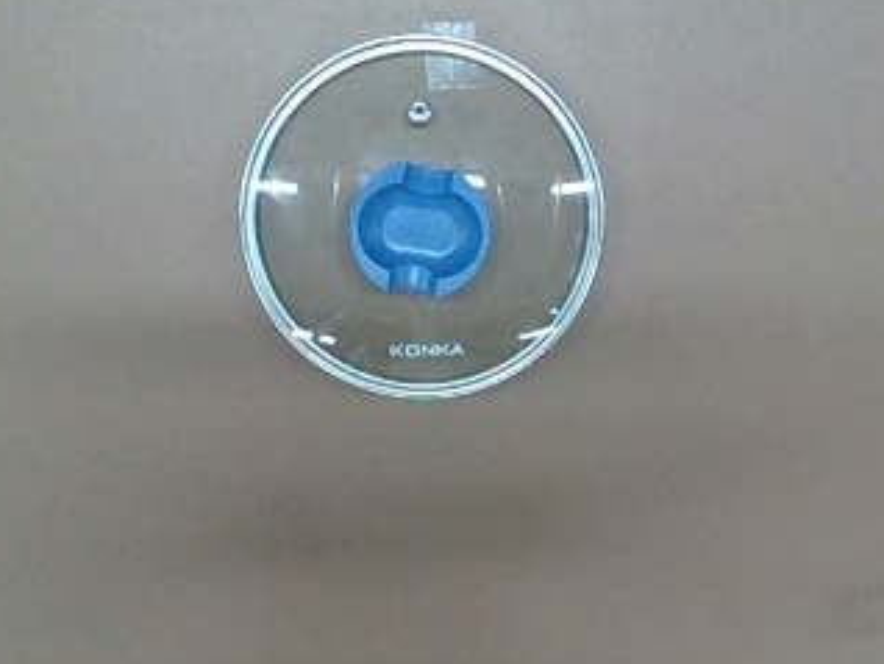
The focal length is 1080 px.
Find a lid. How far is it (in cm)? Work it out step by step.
Position in the image: (418, 181)
Edges: (422, 34), (422, 395)
Span in pixels = 395 - 34 = 361 px
Physical span ≈ 16.9 cm
Depth = focal length · physical span / span in pixels = 1080 · 16.9 / 361 = 50.6 cm
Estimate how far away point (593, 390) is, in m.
0.54
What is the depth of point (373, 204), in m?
0.49
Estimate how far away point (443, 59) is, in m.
0.49
